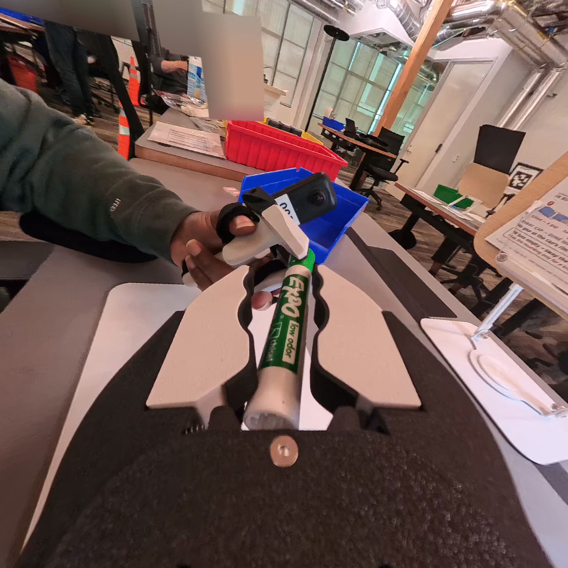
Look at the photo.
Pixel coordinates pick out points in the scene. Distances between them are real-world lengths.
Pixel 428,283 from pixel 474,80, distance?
~567.9 cm
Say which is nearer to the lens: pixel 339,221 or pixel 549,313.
I'd say pixel 339,221.
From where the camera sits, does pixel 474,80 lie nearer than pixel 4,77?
No.
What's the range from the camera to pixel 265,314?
That's 33.2 cm.
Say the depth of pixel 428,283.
It's about 58.6 cm away.
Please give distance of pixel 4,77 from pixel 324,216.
Estimated: 390.8 cm.
